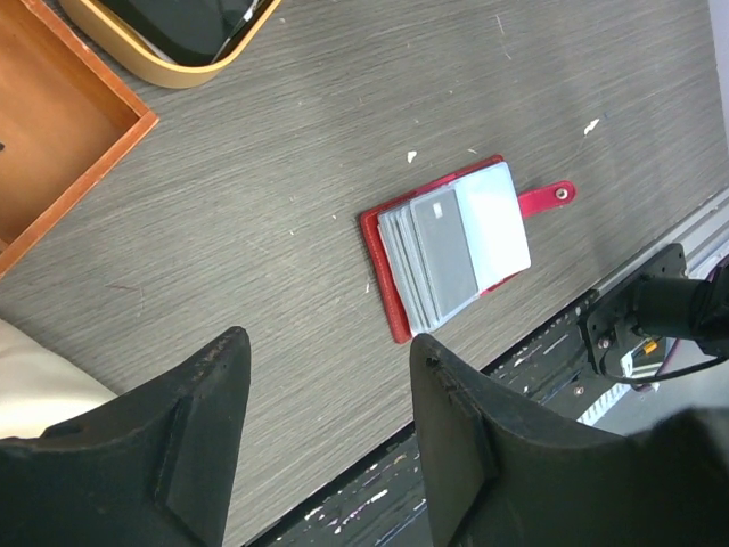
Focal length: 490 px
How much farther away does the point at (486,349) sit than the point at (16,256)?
The camera's distance to the point at (486,349) is greater than its distance to the point at (16,256) by 9.2 inches.

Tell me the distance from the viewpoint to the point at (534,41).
The point at (534,41) sits 17.7 inches from the camera.

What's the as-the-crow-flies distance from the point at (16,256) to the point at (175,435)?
The distance of the point at (16,256) from the point at (175,435) is about 6.8 inches.

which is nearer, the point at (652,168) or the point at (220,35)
Of the two, the point at (652,168) and the point at (220,35), the one nearest the camera is the point at (220,35).

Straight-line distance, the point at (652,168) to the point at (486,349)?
The point at (652,168) and the point at (486,349) sit about 12.4 inches from each other.

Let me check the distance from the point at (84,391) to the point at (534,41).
The real-world distance between the point at (84,391) and the point at (534,41) is approximately 17.7 inches.

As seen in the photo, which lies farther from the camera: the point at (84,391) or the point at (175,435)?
Measured from the camera, the farther of the point at (84,391) and the point at (175,435) is the point at (84,391).

